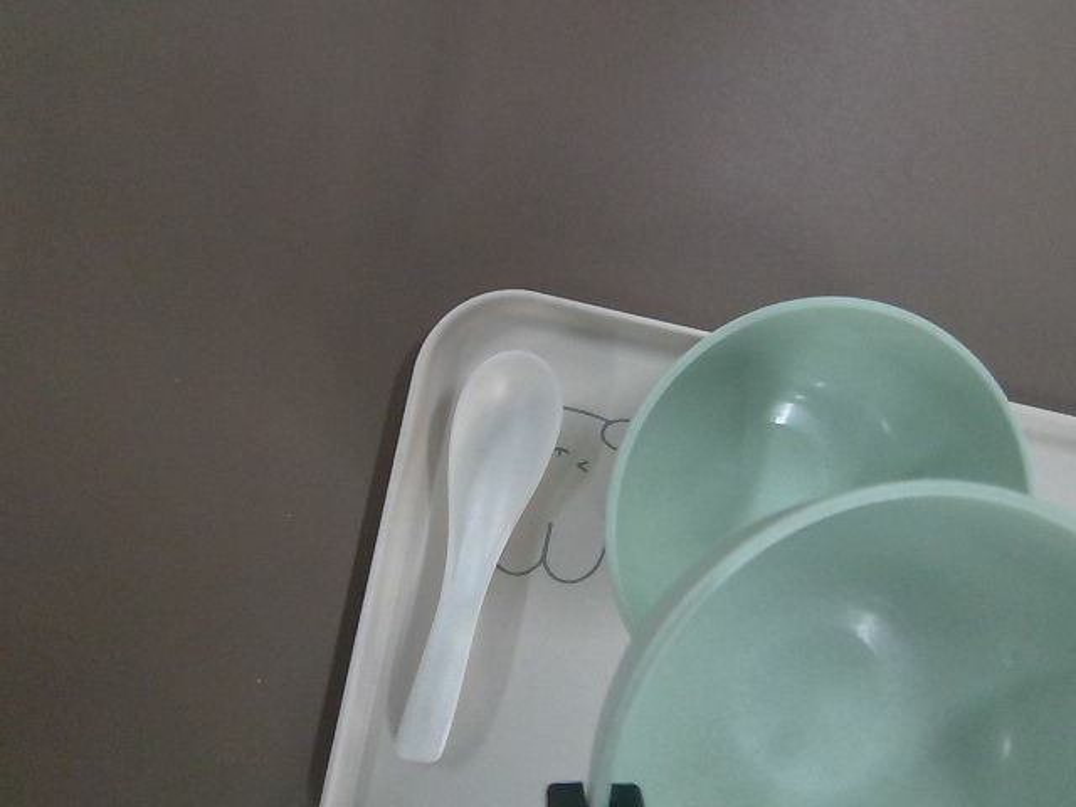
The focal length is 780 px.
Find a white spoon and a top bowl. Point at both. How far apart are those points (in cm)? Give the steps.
White spoon: pixel (510, 407), depth ≈ 26.4 cm
Top bowl: pixel (812, 399), depth ≈ 27.5 cm
Offset across the image ≈ 10.6 cm
Depth offset = 27.5 - 26.4 = 1.1 cm
Total distance = √(offset across the image² + depth offset²) = √(10.6² + 1.1²) = 10.7 cm
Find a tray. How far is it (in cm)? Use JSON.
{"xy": [550, 639], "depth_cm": 28.4}
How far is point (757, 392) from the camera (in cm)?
27.4
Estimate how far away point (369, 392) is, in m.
0.275
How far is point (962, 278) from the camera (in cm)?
29.9
